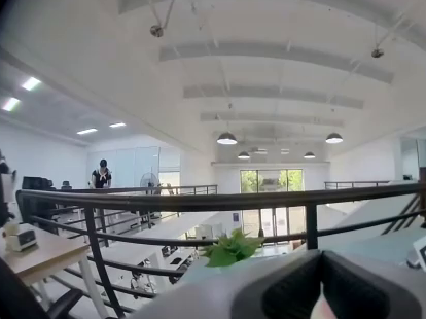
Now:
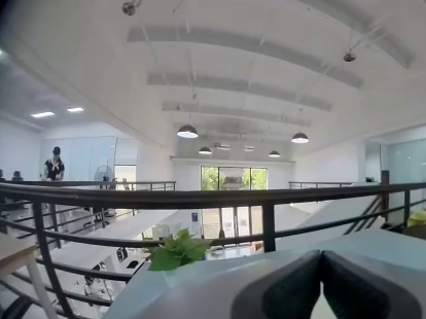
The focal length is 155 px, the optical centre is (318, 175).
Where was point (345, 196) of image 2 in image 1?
[381, 195]
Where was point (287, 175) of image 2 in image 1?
[323, 175]
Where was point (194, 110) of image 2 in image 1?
[231, 118]
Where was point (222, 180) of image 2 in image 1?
[261, 182]
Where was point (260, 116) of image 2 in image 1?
[294, 120]
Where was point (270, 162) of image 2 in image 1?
[305, 163]
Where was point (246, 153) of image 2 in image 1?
[282, 156]
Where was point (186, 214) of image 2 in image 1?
[227, 215]
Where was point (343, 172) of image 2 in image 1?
[379, 170]
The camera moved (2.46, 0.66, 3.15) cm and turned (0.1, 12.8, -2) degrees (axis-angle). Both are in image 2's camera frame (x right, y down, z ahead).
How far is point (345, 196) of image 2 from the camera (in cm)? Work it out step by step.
Same point in image 1: (381, 195)
Lens distortion: small
With the camera's turn undone = (381, 195) rotated by (-0.1, -12.8, 2) degrees = (343, 196)
Parallax in x = 343 − 345 = -2 px, too small to triangulate
Depth by eye ≈ 102.9 cm
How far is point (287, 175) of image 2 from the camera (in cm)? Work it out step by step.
Same point in image 1: (323, 175)
Lens distortion: small
With the camera's turn undone = (323, 175) rotated by (-0.1, -12.8, 2) degrees = (288, 175)
Parallax in x = 288 − 287 = 1 px, too small to triangulate
Depth by eye ≈ 585.6 cm
